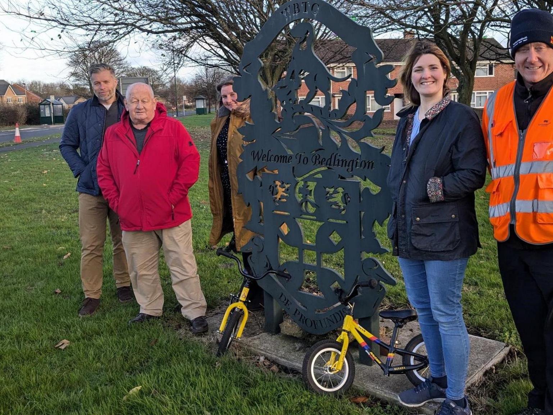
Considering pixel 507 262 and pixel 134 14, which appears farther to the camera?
pixel 134 14

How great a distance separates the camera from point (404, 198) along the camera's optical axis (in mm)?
2704

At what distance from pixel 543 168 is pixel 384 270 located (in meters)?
1.21

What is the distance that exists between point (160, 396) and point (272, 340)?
1.00 meters

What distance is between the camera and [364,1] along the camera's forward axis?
11178mm

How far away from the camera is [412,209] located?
2.65 metres

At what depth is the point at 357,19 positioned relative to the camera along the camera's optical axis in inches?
444

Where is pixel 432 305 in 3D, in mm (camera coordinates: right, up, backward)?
(817, -513, -2703)

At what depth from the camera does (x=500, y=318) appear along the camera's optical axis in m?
3.97

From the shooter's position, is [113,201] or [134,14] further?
[134,14]

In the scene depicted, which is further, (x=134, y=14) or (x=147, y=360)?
(x=134, y=14)

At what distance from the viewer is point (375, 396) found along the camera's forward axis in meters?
3.09

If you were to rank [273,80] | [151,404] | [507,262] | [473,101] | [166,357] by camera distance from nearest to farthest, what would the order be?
[507,262], [151,404], [166,357], [273,80], [473,101]

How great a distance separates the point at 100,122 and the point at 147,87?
0.77 m

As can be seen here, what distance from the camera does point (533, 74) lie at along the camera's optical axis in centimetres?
232

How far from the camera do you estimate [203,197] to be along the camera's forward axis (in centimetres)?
963

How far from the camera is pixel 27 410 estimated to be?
3.18 meters

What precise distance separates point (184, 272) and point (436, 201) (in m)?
2.32

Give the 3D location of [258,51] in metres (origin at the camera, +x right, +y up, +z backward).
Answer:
(-0.13, 1.11, -3.72)

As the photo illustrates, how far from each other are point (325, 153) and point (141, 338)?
1.98 m

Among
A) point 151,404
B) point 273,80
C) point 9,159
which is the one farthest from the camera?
point 9,159

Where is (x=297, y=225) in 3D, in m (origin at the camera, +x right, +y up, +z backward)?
(0.15, -0.12, -3.67)

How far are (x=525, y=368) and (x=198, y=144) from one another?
58.6ft
